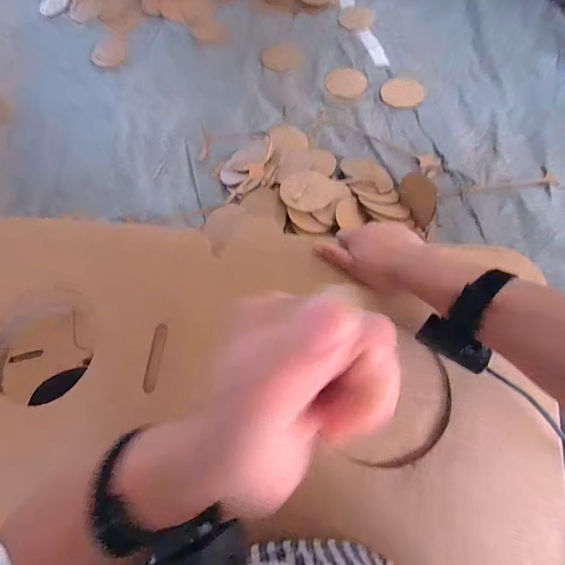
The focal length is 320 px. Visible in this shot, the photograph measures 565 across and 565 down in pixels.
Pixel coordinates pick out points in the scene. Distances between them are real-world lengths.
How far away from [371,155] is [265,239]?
48.7cm

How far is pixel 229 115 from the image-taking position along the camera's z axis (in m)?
1.27

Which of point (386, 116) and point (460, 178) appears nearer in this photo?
point (460, 178)

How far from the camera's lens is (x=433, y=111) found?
1209 millimetres

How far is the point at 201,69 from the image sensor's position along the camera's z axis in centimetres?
138.5

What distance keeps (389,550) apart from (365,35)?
69.22 inches

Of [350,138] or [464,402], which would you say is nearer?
[464,402]

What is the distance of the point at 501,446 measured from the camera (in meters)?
0.33

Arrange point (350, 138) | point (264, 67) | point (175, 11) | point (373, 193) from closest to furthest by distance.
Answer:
point (373, 193) → point (350, 138) → point (264, 67) → point (175, 11)

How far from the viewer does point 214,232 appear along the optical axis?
3.590 ft

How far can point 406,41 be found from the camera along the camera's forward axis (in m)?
1.37

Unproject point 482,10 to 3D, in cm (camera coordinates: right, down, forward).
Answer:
(87.1, -118.7, 137.9)

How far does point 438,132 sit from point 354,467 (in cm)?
123.4

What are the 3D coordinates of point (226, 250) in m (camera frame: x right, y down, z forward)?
(-0.198, -0.114, 1.122)

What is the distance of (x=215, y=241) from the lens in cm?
110.5

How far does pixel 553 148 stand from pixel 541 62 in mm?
508

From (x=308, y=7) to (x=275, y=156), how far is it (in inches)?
37.17

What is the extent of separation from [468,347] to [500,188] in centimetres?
99.5

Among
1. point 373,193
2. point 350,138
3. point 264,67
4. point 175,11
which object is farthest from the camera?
point 175,11

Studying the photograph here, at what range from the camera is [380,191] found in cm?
101.5

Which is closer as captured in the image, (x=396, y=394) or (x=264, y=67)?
(x=396, y=394)

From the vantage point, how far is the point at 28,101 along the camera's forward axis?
1.28m

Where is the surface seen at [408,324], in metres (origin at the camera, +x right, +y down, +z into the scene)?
(0.151, 0.051, 0.380)
